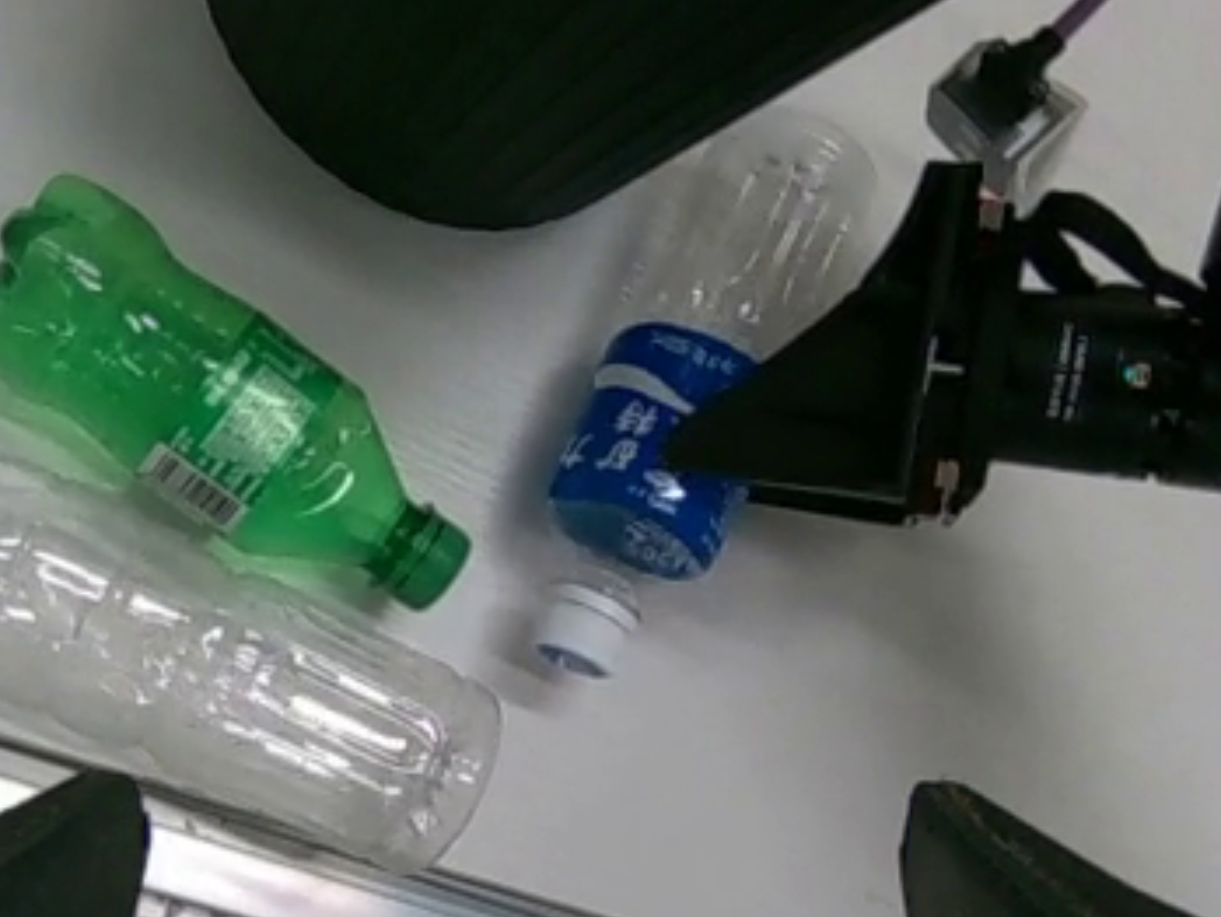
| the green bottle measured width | 2.4 inches |
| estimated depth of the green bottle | 15.0 inches |
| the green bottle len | 6.2 inches |
